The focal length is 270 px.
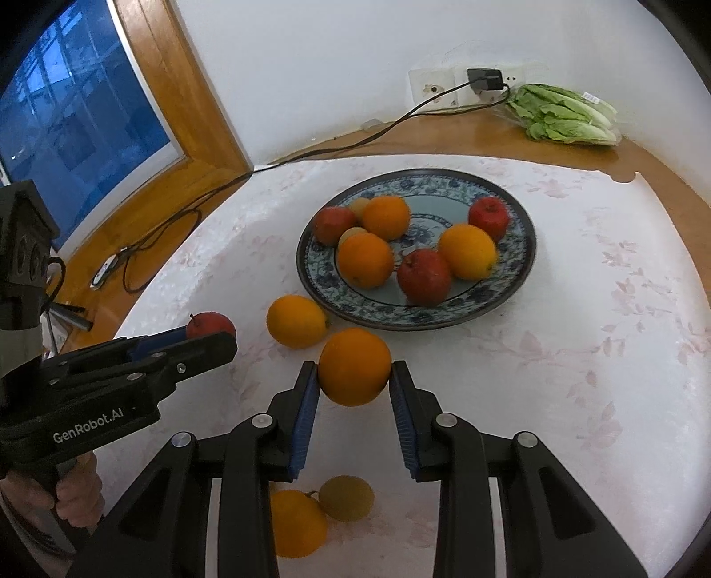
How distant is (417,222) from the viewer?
21.0 centimetres

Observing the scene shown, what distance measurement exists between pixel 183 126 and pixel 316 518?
0.548 m

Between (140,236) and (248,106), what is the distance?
36.3 centimetres

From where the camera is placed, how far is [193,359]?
117 millimetres

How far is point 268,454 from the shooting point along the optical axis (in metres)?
0.067

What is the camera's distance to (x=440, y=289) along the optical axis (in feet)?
0.470

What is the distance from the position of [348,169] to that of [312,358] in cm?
25.7

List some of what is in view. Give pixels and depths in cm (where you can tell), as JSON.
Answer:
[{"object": "wall socket", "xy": [433, 89], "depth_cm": 38.2}, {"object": "yellowish fruit", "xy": [347, 497], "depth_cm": 9.4}, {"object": "blue patterned plate", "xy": [520, 267], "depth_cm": 14.4}, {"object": "black cable", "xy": [311, 154]}, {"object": "bagged lettuce", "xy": [562, 114]}, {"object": "loose orange", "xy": [297, 321], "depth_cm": 15.3}]

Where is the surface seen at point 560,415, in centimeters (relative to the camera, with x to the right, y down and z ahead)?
(10.4, 5.9, 10.1)

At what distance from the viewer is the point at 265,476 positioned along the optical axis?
0.062 m

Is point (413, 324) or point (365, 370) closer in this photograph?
point (365, 370)

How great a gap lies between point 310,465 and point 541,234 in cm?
22.4

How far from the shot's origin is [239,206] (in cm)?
34.0

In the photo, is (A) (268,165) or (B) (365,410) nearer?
(B) (365,410)

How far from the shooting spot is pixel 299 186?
326 millimetres

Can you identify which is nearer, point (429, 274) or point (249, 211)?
point (429, 274)

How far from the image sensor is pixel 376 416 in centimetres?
13.2

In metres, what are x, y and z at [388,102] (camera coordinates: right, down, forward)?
(0.060, -0.359, 0.402)
